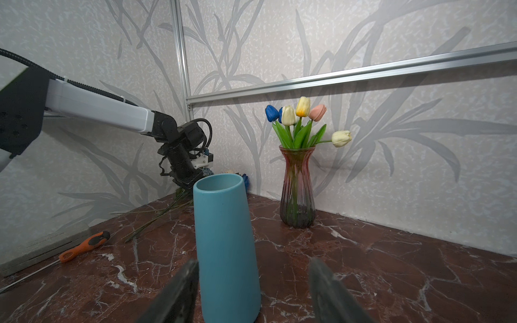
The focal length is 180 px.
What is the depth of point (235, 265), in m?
0.252
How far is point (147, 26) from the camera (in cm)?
76.3
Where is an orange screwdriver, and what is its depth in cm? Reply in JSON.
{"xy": [99, 238], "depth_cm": 49.3}
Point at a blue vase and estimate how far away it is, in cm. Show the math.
Pixel: (225, 241)
Edge pixels: (196, 251), (254, 246)
Size in the image = √((254 − 196)² + (251 − 246)²) = 58 px
Actual size ≈ 8.3 cm
Depth = focal length × actual size ÷ size in the image = 180 × 8.3 ÷ 58 = 25.8 cm
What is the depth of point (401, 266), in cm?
37.4
